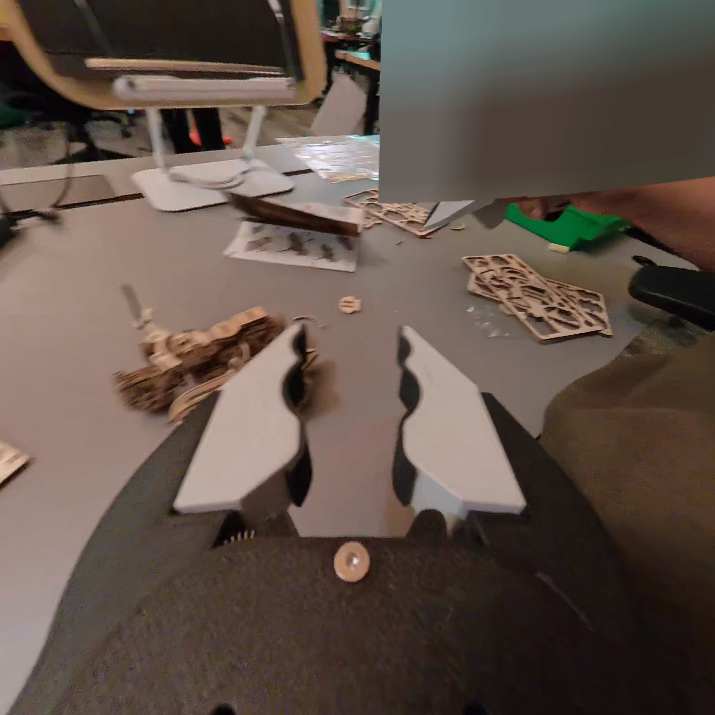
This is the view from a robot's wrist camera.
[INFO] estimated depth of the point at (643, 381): 8.1 inches.
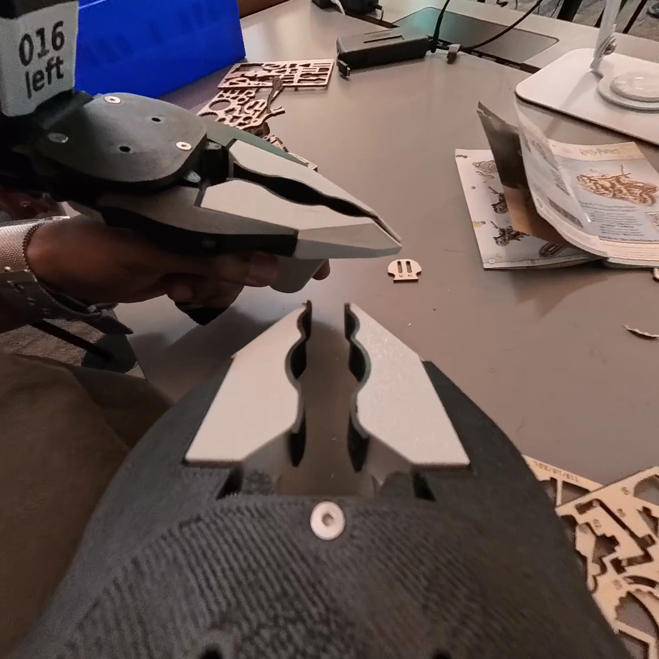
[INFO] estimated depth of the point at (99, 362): 39.0 inches.
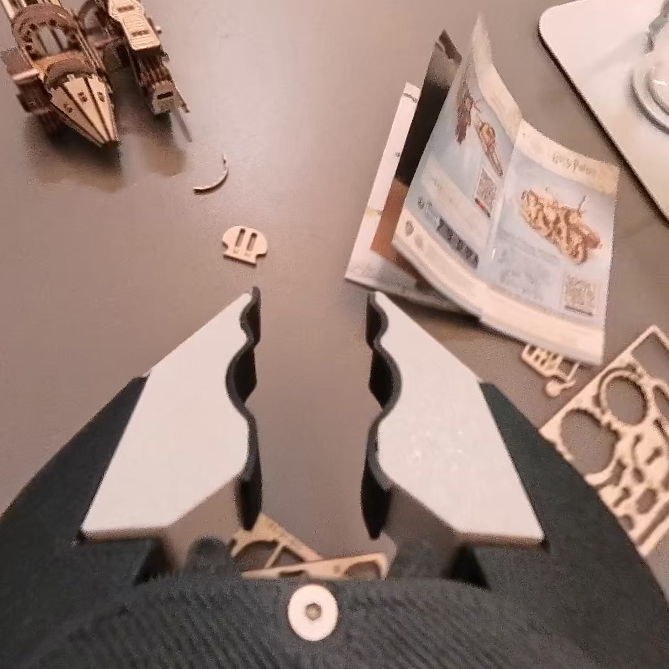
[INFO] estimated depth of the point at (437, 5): 13.2 inches.
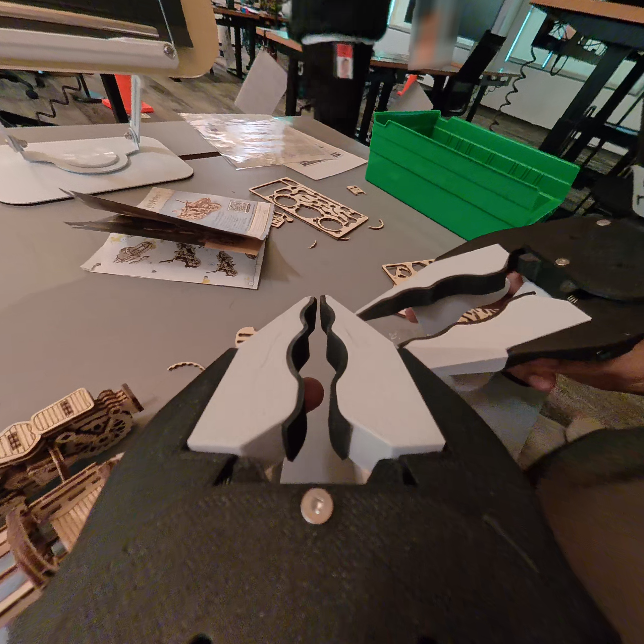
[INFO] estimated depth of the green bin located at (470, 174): 14.9 inches.
